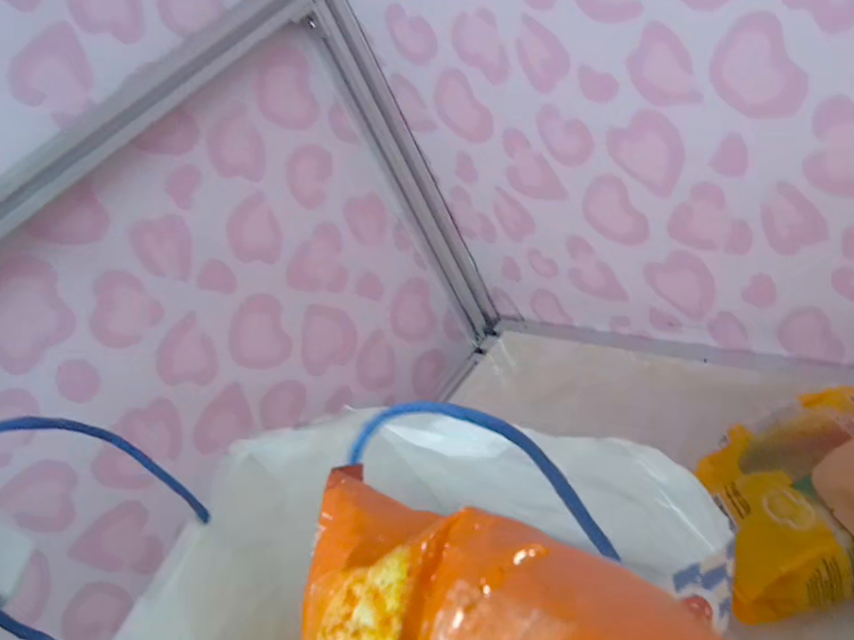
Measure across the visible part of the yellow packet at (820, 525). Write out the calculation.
Actual span: about 13.3 cm
Edges: (788, 407), (841, 600)
Apparent span = sqrt((841 - 788)^2 + (600 - 407)^2) = 200 px
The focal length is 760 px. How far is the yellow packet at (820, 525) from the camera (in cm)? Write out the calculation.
Depth = focal length * actual span / apparent span = 760 * 13.3 / 200 = 50.5 cm
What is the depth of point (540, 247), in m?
0.81
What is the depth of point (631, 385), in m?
0.74
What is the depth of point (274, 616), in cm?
42.8
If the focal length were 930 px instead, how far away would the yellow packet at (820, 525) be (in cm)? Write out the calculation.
Depth = focal length * actual span / apparent span = 930 * 13.3 / 200 = 61.8 cm
